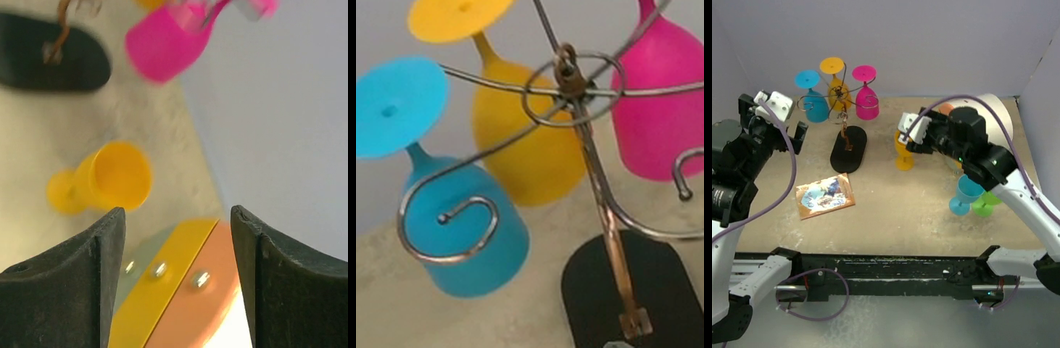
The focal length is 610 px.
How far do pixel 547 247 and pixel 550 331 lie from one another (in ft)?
0.338

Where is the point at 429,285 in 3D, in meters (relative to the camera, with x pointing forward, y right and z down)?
(0.686, -0.116, 0.129)

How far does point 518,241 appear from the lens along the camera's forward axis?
44.3 cm

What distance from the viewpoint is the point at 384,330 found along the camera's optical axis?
2.174ft

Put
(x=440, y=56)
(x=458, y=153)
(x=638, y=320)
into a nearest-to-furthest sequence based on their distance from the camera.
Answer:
(x=638, y=320) → (x=440, y=56) → (x=458, y=153)

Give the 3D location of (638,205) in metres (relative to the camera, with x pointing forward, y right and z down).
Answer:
(0.679, 0.116, 0.036)

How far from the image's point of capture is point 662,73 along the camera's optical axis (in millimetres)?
424

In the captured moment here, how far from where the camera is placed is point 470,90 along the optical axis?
0.724m

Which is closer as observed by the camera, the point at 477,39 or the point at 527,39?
the point at 477,39

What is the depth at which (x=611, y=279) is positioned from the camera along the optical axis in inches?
23.88

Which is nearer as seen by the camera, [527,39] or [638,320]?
[638,320]

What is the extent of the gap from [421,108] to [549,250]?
0.364 m

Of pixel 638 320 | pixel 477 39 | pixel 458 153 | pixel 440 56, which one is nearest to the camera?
pixel 477 39

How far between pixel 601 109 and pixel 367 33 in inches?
14.93

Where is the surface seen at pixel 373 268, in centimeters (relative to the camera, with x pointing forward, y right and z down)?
(72.8, -19.4, 11.6)

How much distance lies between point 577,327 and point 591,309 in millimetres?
22

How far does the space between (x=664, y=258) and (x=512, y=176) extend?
219 mm

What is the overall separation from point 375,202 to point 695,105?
458 millimetres

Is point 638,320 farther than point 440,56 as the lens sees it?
No

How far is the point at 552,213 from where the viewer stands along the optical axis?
0.704m

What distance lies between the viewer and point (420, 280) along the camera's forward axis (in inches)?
27.35

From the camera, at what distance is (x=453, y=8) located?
1.297 ft

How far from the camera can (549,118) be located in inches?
13.38
